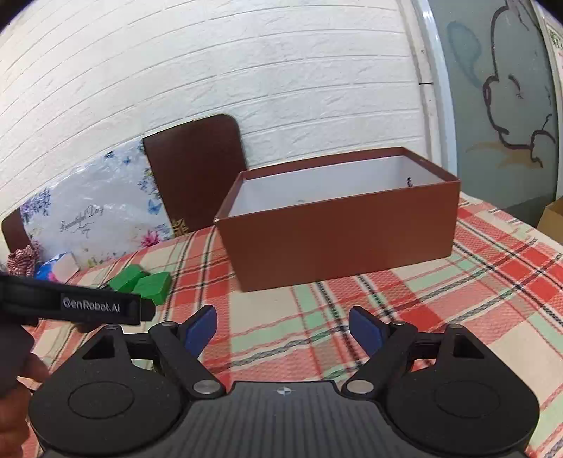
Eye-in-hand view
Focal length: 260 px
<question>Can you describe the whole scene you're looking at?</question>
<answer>I see a surface covered with a striped, multicoloured cloth, with a large open box standing on it and a few smaller items to the left. Behind it is a white painted brick wall, with a frosted panel bearing a dark line drawing on the right. Black gripper parts fill the bottom of the view.</answer>
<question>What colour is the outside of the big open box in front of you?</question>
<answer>The outside of the big open box is brown.</answer>
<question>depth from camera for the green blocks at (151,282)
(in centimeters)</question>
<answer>About 36.1 cm.</answer>
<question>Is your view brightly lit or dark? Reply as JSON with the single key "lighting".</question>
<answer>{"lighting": "bright"}</answer>
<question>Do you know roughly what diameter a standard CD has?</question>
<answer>About 12 centimetres.</answer>
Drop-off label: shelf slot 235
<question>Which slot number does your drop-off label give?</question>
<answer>The label gives shelf slot 235.</answer>
